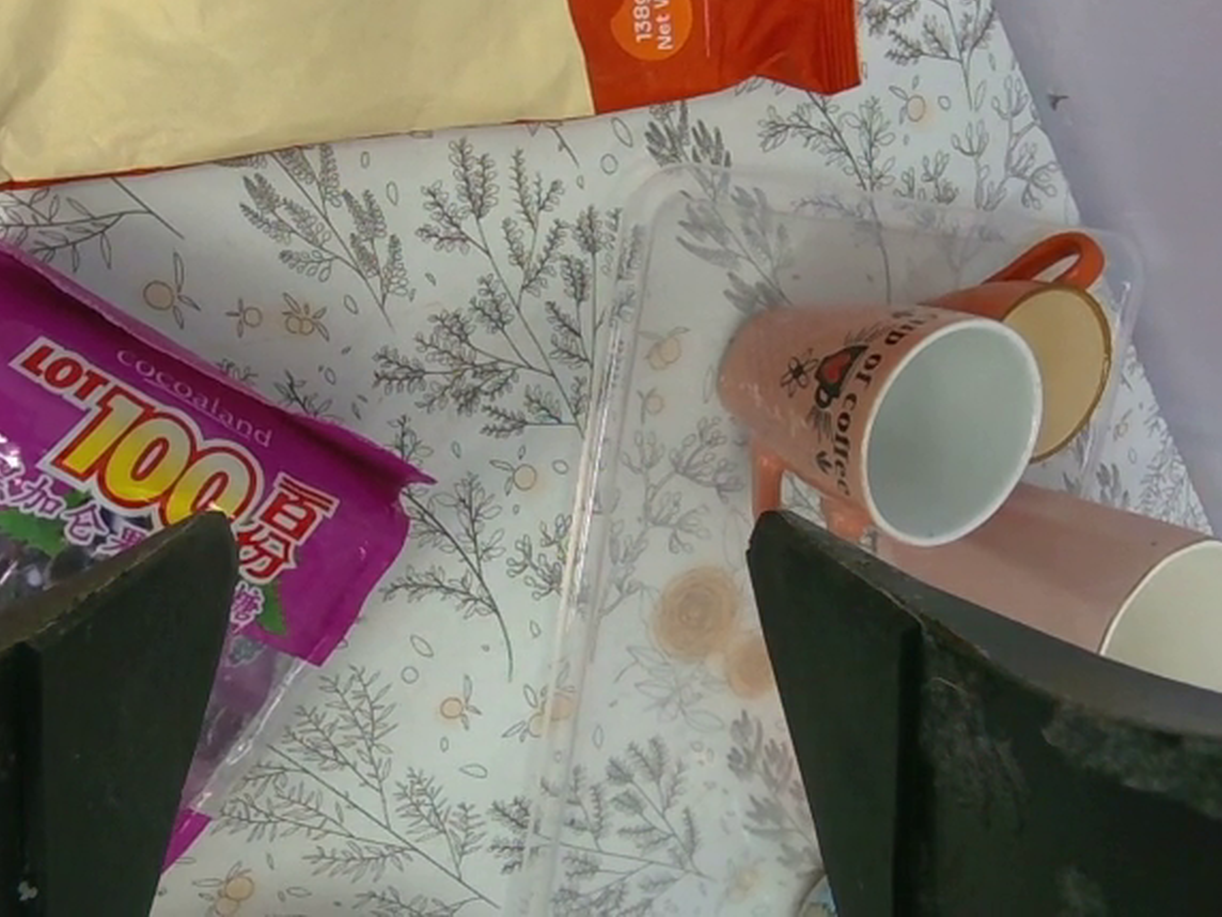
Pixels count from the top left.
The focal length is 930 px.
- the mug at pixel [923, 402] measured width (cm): 6
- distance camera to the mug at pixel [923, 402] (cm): 30
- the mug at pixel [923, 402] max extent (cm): 10
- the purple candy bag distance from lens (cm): 20
